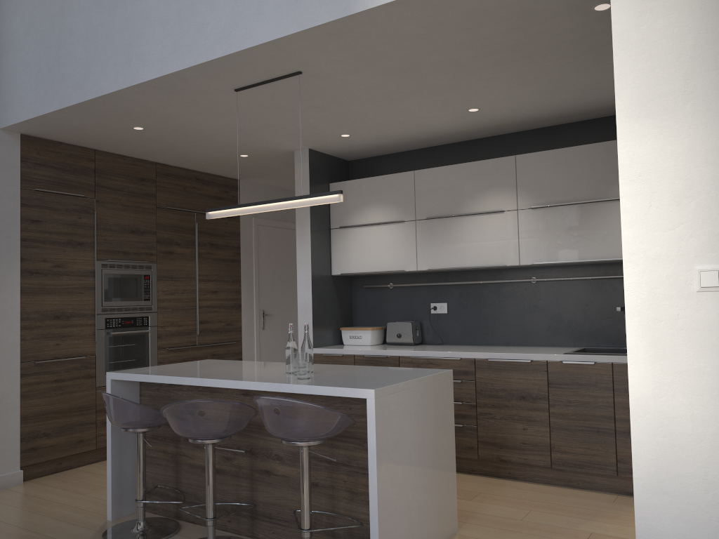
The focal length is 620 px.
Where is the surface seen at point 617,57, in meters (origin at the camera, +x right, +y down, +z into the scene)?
(0.89, -0.73, 2.15)

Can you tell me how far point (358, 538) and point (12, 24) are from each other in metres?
4.06

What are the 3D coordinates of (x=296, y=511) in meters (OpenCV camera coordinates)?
(-0.30, 1.16, 3.00)

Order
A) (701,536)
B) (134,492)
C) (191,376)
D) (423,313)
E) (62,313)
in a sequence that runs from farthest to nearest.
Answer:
(423,313) > (62,313) > (134,492) > (191,376) > (701,536)

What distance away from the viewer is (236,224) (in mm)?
6314

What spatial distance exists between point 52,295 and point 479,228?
322 cm

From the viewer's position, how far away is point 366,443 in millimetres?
2896

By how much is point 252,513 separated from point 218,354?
2.91 metres

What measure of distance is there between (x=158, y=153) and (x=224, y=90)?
1.72 m

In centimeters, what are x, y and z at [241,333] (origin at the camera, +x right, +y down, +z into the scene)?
(-120, 65, 630)

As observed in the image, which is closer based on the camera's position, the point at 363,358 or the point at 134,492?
the point at 134,492

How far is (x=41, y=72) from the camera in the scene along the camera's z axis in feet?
13.4

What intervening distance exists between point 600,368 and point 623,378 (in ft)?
0.47

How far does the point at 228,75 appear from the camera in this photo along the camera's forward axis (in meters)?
3.46

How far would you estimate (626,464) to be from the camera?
3767 mm

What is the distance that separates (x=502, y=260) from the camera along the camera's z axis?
4.52 meters

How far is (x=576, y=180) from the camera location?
425 centimetres

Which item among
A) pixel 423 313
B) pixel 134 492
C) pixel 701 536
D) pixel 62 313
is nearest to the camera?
pixel 701 536

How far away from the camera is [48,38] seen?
407 centimetres

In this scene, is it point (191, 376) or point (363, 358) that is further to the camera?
point (363, 358)

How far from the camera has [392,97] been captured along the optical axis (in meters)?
3.92

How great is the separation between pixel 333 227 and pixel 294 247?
5.99 ft

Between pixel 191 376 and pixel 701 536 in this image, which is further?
pixel 191 376
